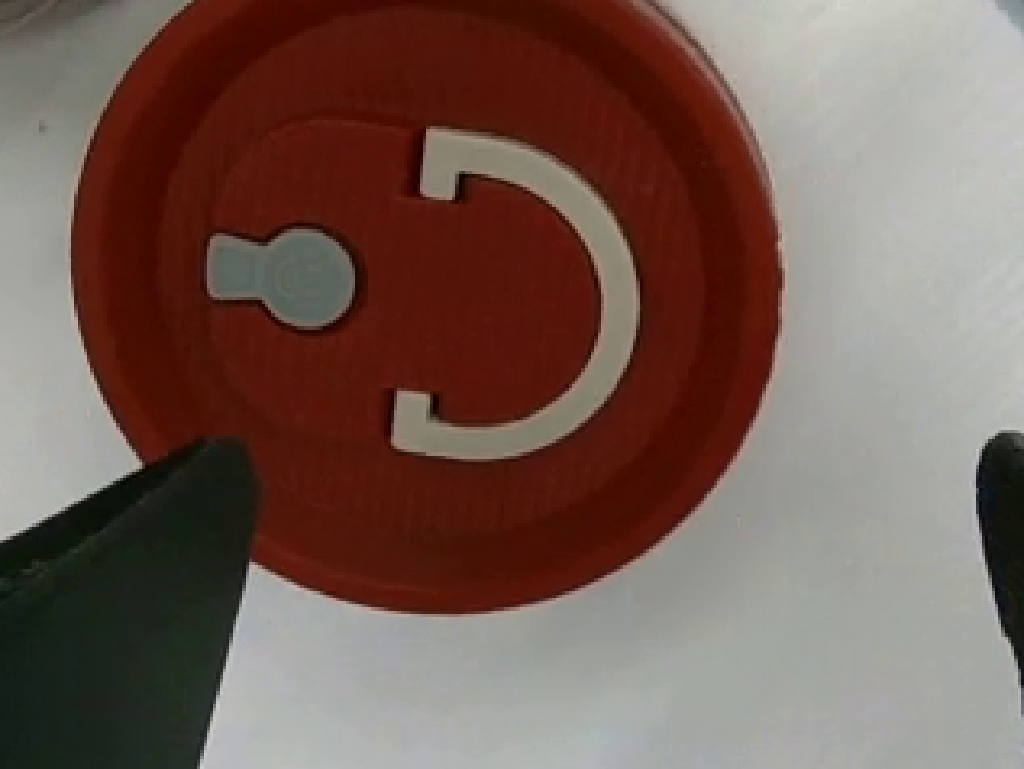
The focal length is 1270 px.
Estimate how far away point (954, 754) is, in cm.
29.5
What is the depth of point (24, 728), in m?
0.09
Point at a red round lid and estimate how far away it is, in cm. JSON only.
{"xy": [428, 218], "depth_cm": 19.8}
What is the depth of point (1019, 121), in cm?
25.2
